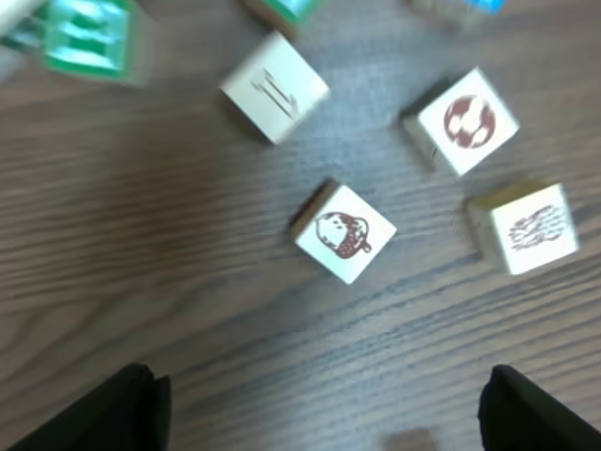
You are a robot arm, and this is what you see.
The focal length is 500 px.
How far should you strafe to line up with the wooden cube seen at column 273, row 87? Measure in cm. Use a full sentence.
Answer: Lining my fingers up with the wooden cube seen at column 273, row 87 takes a sideways move of 1.2 centimeters left.
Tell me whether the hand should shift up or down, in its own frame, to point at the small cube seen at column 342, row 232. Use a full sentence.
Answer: In the gripper frame, pointing straight at the small cube seen at column 342, row 232 requires the gripper to move down.
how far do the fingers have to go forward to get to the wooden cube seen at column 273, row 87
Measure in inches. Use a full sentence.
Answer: The axial distance from the jaws to the wooden cube seen at column 273, row 87 is 4.7 inches.
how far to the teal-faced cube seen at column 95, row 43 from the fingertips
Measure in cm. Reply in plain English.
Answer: Straight-line range from the fingertips to the teal-faced cube seen at column 95, row 43: 15.1 centimeters.
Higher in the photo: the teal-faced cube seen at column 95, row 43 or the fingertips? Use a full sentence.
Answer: In the photo, the teal-faced cube seen at column 95, row 43 appears higher than the fingertips.
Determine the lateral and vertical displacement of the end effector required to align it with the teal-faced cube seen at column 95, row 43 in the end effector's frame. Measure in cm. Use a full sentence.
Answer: The sideways and vertical offset from the gripper's axis to the teal-faced cube seen at column 95, row 43 is 7.7 centimeters left and 5.0 centimeters up.
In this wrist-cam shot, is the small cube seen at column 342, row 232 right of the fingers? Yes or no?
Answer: Yes.
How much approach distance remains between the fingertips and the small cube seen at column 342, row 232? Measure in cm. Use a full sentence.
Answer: Measured along the approach axis, the fingertips are short of the small cube seen at column 342, row 232 by 10.5 centimeters.
